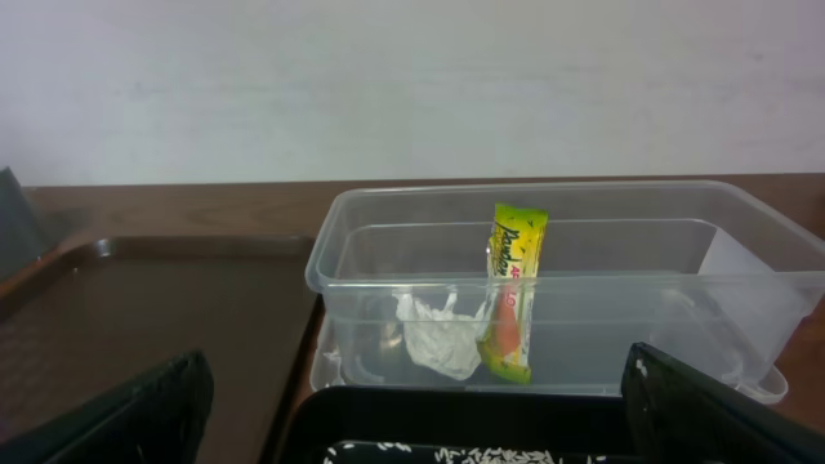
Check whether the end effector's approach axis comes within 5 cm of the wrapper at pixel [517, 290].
No.
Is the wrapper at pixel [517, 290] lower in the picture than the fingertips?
No.
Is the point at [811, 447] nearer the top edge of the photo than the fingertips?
No.
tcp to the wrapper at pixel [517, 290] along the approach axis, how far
Approximately 13.1 cm.
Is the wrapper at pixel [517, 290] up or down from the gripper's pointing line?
Down.
